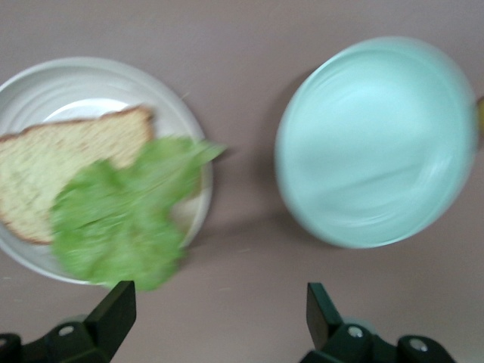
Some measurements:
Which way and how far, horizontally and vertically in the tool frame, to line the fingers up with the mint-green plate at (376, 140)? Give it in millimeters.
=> 151 mm to the right, 87 mm up.
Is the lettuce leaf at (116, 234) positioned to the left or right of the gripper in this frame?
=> Left.
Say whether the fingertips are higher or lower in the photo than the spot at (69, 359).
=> Higher.
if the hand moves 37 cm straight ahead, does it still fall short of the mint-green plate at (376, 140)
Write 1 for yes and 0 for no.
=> 0
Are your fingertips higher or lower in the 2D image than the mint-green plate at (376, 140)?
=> Lower.
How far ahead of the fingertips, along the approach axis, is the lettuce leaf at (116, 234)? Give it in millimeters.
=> 81 mm.
